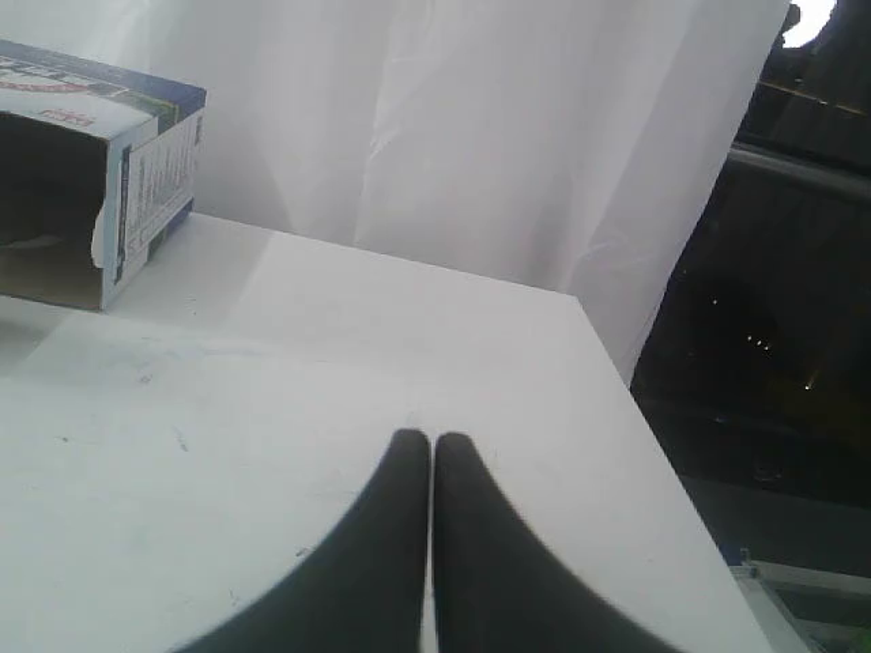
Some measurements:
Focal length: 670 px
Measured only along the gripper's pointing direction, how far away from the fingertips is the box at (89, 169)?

Approximately 36.7 centimeters.

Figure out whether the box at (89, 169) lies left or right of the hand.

From what I can see, left.

